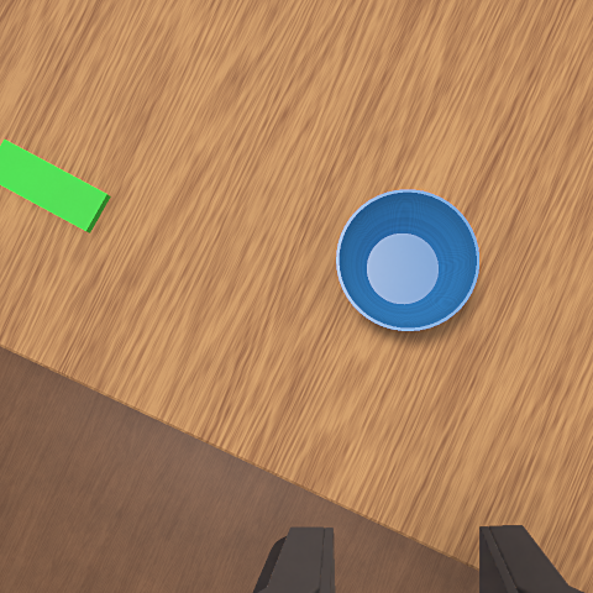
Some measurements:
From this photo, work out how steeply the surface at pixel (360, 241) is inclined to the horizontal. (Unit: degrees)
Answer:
65
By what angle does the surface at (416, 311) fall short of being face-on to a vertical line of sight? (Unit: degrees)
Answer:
65
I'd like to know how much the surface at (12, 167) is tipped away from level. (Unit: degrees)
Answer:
0
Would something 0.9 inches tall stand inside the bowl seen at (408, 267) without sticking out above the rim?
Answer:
yes
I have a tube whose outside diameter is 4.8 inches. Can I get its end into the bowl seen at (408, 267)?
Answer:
no
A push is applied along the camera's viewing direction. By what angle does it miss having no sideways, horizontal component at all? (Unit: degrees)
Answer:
7
